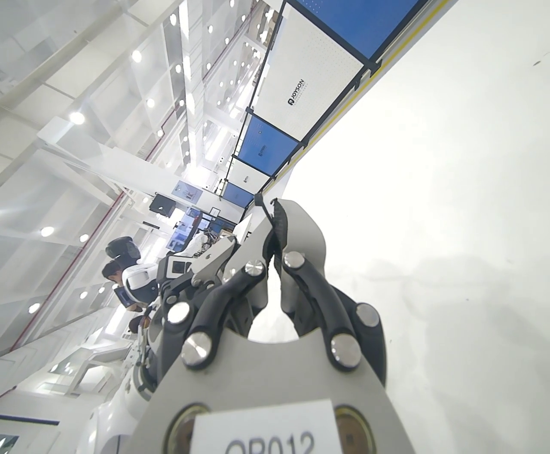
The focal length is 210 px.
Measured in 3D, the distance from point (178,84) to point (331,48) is 4.9 m.
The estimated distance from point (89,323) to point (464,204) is 8.0 m.
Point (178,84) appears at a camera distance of 5.2 m.
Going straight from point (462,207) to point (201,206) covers 5.1 m.
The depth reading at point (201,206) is 4.8 m.
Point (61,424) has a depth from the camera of 3.8 m.
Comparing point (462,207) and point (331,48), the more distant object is point (331,48).
